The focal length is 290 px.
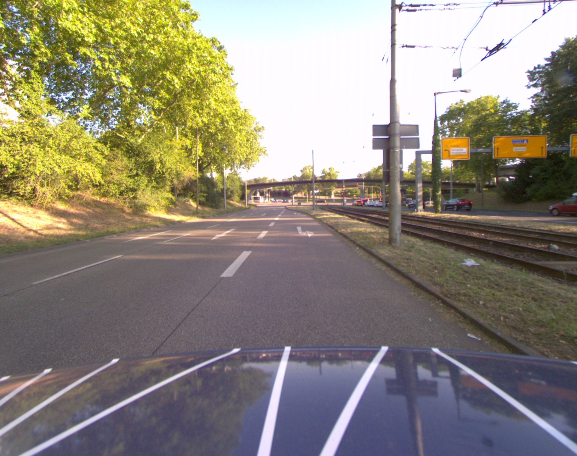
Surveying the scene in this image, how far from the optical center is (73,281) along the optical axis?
6689 millimetres

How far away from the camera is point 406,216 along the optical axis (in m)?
25.1

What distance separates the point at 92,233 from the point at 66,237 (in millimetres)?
1792

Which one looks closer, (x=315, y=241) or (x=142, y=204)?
(x=315, y=241)

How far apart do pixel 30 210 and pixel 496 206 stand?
5213cm

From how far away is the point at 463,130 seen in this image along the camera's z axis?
52.8 m

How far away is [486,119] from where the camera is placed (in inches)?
1714

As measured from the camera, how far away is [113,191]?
2261cm

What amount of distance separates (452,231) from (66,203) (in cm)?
2260

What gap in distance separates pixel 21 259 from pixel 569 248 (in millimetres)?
17257

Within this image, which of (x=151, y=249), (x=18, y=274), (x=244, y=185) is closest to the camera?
(x=18, y=274)

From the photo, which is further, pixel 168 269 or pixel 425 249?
pixel 425 249

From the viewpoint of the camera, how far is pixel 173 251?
33.7 ft

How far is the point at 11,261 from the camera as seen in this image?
930 centimetres

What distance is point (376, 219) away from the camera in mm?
22183

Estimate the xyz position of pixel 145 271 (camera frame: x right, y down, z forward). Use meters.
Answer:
(-3.61, 1.07, 7.35)

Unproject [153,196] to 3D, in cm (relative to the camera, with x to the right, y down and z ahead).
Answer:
(-1198, -289, 2517)

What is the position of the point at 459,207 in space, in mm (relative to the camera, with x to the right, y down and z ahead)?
(21651, -2691, 36240)

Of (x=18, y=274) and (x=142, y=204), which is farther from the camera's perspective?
(x=142, y=204)

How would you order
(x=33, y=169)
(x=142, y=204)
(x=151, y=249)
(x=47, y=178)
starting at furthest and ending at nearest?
(x=142, y=204), (x=47, y=178), (x=33, y=169), (x=151, y=249)

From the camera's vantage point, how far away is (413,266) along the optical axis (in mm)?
6130

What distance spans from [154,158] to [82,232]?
1086cm

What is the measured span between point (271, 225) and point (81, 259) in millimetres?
11708
